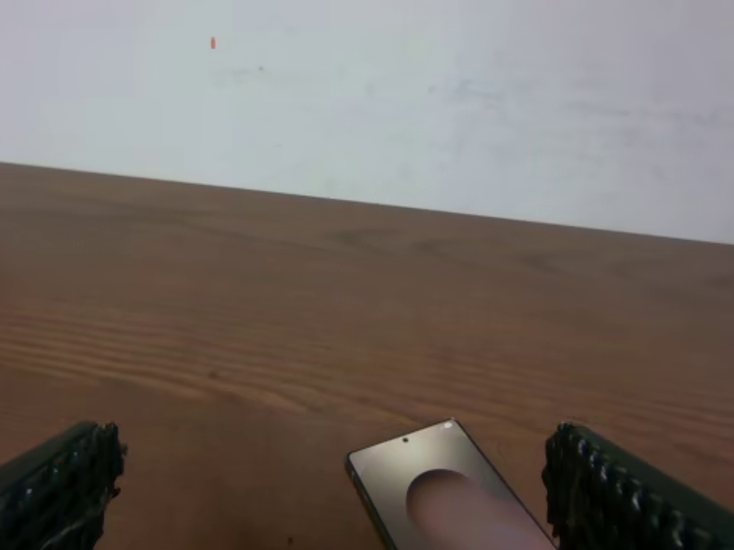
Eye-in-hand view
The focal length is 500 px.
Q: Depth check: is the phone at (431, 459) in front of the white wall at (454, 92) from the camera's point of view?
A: yes
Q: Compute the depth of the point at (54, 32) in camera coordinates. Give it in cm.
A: ~52.5 centimeters
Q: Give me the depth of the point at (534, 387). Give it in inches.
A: ~14.3 inches
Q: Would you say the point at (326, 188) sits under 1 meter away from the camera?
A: yes
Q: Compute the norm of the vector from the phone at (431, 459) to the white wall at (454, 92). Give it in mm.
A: ~406 millimeters
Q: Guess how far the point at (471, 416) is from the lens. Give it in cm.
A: ~33.2 centimeters
